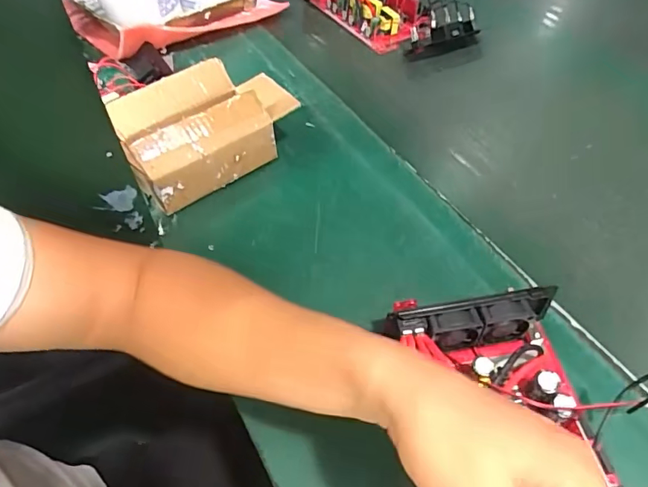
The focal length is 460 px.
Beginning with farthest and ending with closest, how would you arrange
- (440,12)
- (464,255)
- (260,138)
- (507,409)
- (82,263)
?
(440,12) → (260,138) → (464,255) → (82,263) → (507,409)

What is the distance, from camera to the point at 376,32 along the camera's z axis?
733mm

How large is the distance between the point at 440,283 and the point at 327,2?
0.56 m

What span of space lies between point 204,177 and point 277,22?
411 mm

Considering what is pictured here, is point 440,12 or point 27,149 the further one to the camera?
point 440,12

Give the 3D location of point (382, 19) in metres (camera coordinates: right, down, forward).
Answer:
(0.090, -0.344, 0.712)

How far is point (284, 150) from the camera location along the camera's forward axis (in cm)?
56.5

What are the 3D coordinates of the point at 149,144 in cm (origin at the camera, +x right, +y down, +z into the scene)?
(-17.0, -9.6, 45.1)

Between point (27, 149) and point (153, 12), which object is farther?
point (153, 12)

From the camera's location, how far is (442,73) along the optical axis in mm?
684

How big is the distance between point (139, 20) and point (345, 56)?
311 mm

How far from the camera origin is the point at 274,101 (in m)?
0.52

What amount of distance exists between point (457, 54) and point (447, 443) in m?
0.65

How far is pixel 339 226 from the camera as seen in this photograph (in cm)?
48.9

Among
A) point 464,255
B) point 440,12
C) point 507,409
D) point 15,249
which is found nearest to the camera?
point 507,409

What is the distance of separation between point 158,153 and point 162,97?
0.09 metres

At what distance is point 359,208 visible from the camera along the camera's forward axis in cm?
49.6

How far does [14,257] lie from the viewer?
0.26 metres

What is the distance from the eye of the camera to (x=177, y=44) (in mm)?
673

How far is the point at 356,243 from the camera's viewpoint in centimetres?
47.0

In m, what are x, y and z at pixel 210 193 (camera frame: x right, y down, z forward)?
(-0.126, -0.056, 0.518)

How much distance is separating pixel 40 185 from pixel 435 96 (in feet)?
1.79

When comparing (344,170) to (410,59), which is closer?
(344,170)
